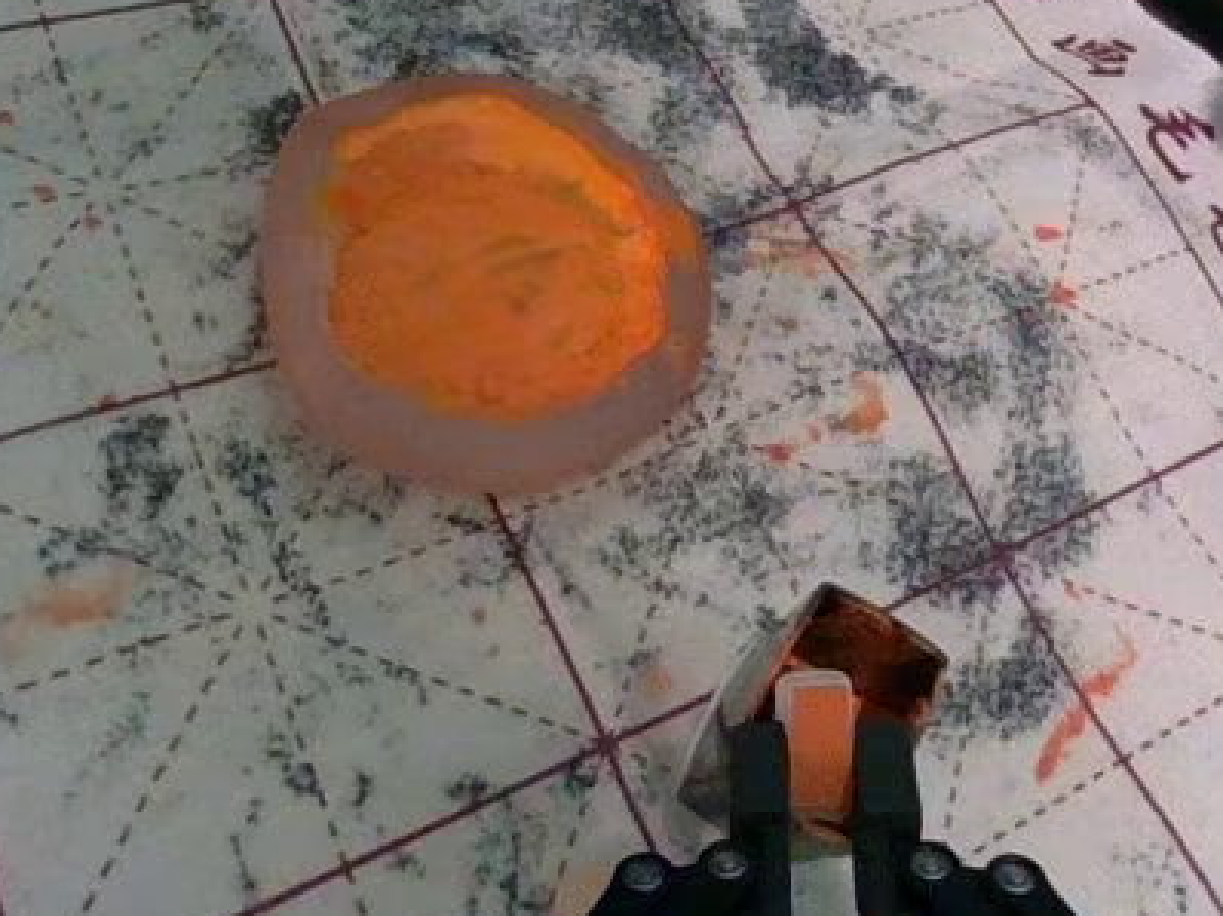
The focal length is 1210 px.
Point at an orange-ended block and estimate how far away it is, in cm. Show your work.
Position in the image: (822, 709)
Endpoints: (816, 669), (816, 828)
Span in the image = 828 − 669 = 159 px
Physical span ≈ 2.0 cm
Depth = focal length × physical span ÷ span in the image = 1210 × 2.0 ÷ 159 = 15.2 cm
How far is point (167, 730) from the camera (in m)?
0.21
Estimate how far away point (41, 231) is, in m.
0.25
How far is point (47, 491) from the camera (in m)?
0.22
